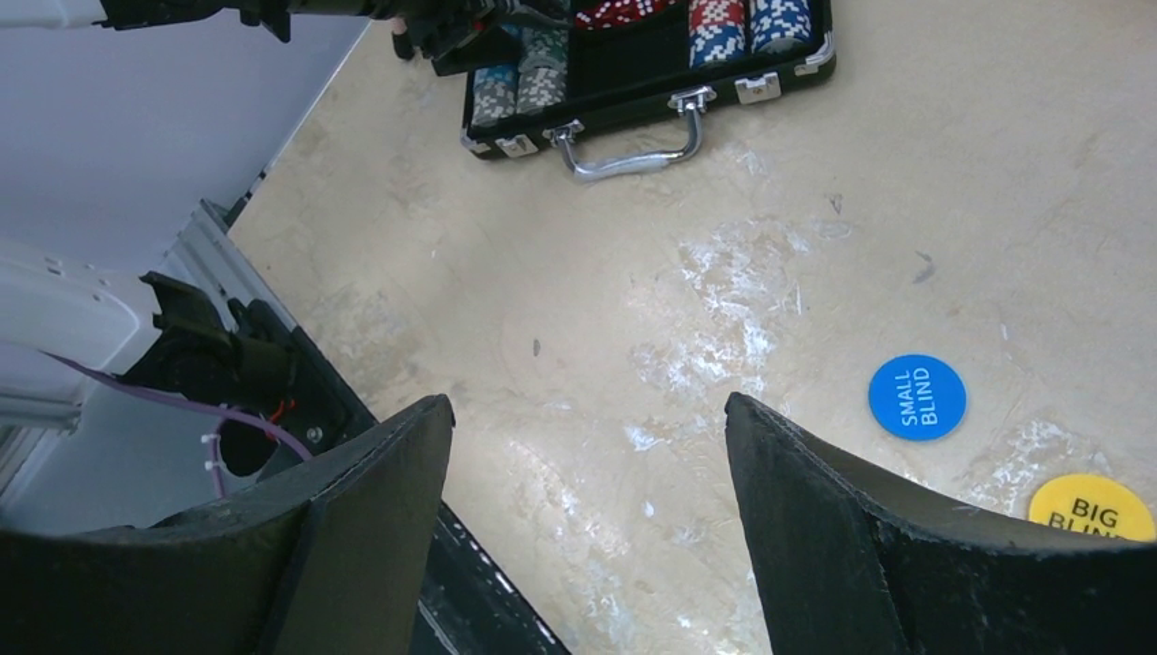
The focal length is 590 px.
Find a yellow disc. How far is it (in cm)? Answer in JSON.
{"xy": [1092, 508], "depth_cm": 29.4}
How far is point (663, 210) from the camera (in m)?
0.445
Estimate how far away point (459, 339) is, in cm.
49.9
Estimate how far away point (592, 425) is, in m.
0.427
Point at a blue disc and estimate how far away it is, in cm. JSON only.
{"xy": [917, 396], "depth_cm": 33.9}
